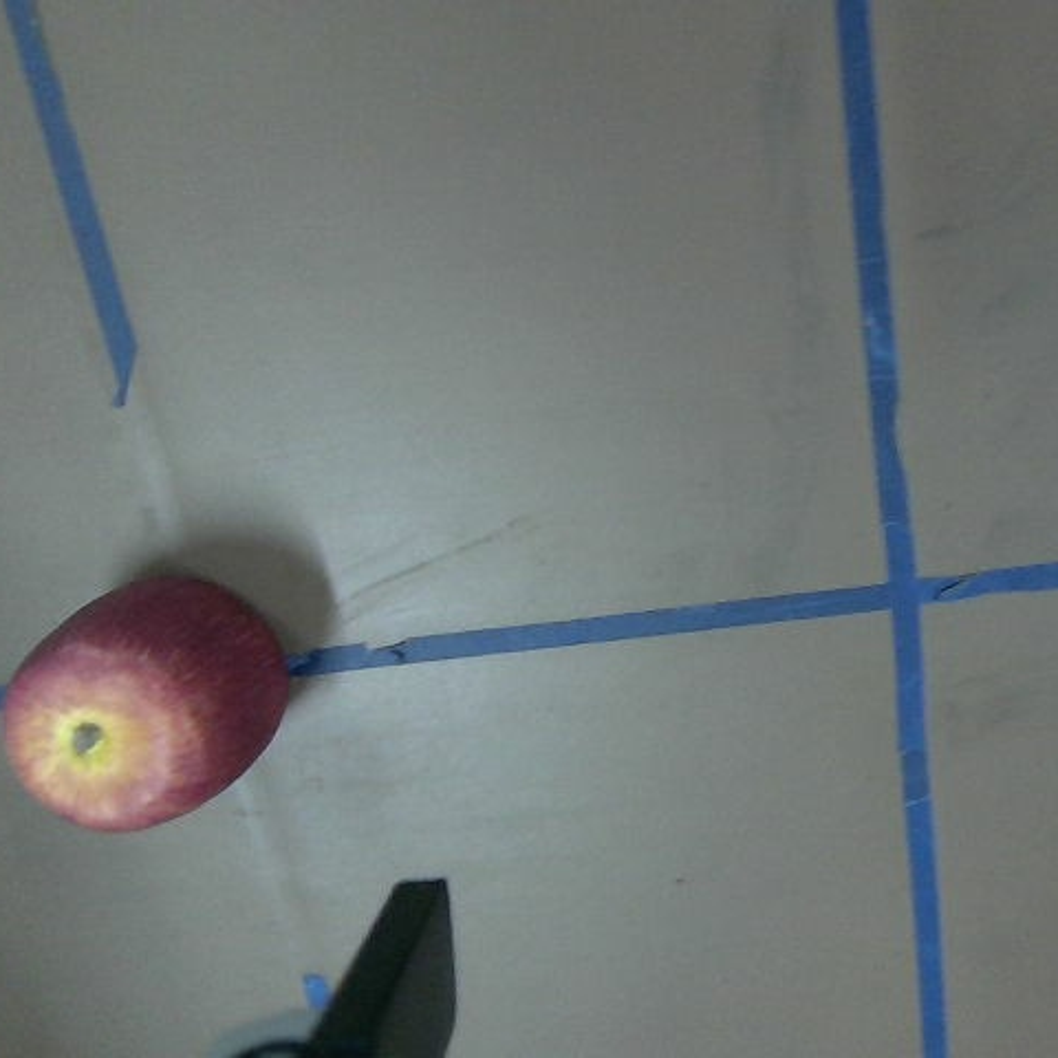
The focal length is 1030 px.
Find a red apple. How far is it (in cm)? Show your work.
Position in the image: (144, 704)
Opposite edges: (81, 609), (208, 800)
Size in the image = √((208 − 81)² + (800 − 609)²) = 229 px
Actual size ≈ 7.1 cm
Depth = focal length × actual size ÷ size in the image = 1030 × 7.1 ÷ 229 = 31.9 cm
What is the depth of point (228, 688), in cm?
31.9
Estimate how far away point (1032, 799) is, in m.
0.379
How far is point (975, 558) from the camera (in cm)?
34.8
